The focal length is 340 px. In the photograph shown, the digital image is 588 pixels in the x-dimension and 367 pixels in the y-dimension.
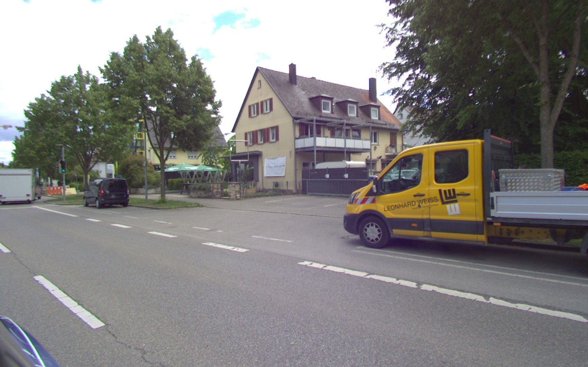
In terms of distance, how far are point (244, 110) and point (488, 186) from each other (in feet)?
102

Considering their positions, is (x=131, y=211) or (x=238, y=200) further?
(x=238, y=200)

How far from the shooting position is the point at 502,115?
1127 centimetres

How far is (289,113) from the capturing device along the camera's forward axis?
2848cm

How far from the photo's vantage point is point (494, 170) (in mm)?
5648

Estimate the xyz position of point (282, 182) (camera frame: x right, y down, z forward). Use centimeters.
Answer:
(-98, -10, 2998)

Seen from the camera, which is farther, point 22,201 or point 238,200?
point 22,201

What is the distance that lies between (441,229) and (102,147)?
3261cm

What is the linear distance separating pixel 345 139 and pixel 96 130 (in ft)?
75.4

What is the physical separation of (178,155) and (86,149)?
69.5 ft

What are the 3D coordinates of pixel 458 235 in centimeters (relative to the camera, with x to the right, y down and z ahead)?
(298, 91, 611)

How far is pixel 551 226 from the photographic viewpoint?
5531 millimetres

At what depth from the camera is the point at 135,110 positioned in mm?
17263

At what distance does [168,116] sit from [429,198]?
15561 millimetres

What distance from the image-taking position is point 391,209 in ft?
22.9

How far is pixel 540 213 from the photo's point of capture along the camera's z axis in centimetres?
516

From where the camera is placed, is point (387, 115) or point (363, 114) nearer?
point (363, 114)

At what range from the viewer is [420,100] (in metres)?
14.8

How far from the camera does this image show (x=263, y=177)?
106 feet

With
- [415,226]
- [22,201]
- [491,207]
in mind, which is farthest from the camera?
[22,201]

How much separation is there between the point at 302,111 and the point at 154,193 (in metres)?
17.2

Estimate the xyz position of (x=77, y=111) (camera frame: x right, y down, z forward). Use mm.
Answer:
(-19258, -6269, 30342)

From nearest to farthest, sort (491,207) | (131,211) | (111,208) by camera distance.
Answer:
1. (491,207)
2. (131,211)
3. (111,208)
